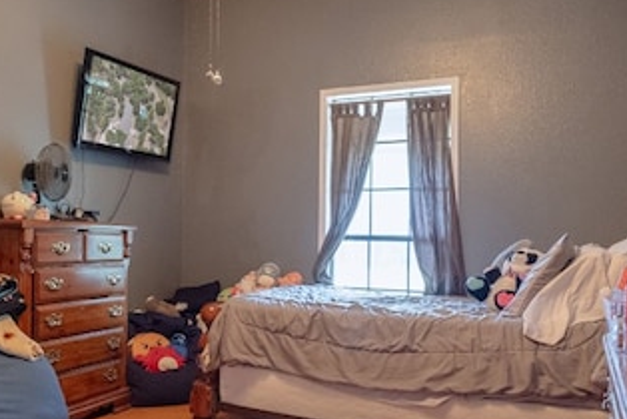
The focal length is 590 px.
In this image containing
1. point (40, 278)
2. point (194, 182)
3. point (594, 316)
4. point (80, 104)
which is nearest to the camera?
point (594, 316)

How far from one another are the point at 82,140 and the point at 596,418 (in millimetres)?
3113

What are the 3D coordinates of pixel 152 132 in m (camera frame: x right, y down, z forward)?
(-1.18, -0.55, 4.25)

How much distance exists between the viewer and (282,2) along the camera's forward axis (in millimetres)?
4512

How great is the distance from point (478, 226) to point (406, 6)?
1.57 m

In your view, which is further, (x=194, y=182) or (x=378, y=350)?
(x=194, y=182)

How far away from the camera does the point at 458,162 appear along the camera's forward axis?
4.01 metres

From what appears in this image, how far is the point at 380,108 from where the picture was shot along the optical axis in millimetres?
4236

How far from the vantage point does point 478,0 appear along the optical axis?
13.1 feet

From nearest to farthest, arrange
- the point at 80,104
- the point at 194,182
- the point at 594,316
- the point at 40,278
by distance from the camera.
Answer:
the point at 594,316 → the point at 40,278 → the point at 80,104 → the point at 194,182

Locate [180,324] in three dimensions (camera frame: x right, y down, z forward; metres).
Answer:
(-0.91, 0.79, 3.93)

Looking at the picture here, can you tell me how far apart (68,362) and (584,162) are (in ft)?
10.5

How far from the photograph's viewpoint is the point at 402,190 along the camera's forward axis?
4.27 metres

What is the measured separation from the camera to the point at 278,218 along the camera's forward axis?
14.6ft

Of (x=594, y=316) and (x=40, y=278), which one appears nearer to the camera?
(x=594, y=316)

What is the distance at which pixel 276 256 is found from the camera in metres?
4.44

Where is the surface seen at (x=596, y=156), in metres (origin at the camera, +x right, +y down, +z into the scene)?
(1.67, -0.31, 3.73)

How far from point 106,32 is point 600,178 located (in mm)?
3283

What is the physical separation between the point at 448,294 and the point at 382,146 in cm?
115

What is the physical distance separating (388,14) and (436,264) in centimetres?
175

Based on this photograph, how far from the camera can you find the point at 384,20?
4231 mm

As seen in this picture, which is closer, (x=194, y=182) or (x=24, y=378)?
(x=24, y=378)

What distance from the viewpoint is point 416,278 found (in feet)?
13.8
